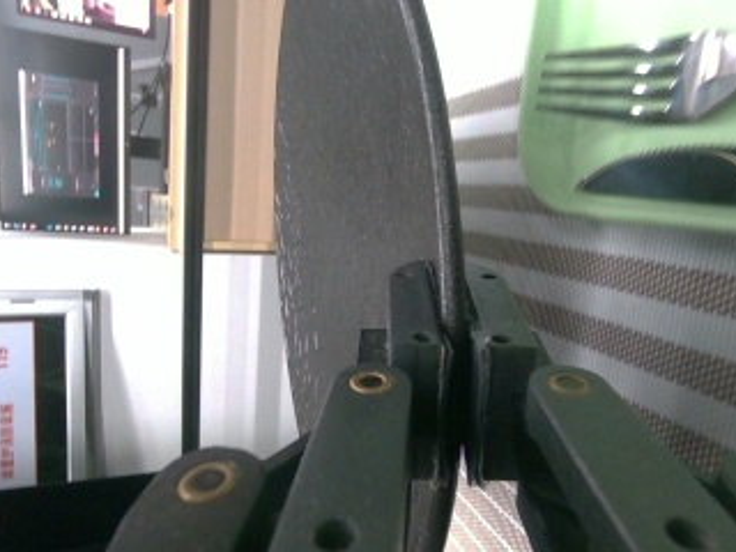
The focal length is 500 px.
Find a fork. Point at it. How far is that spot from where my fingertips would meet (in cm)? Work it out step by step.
Where the fingertips would meet: pixel (434, 309), depth ≈ 11.4 cm
Fork: pixel (661, 81), depth ≈ 14.9 cm
Ahead = object depth − fingertip depth = 14.9 − 11.4 = 3.5 cm
Right of the fingertips ≈ 7.1 cm
Down from the fingertips ≈ -6.6 cm
Distance = √(ahead² + right² + down²) = √(3.5² + 7.1² + (-6.6)²) = 10.3 cm
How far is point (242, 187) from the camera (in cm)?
144.0
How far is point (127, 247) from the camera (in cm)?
132.1
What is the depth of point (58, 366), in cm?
124.9
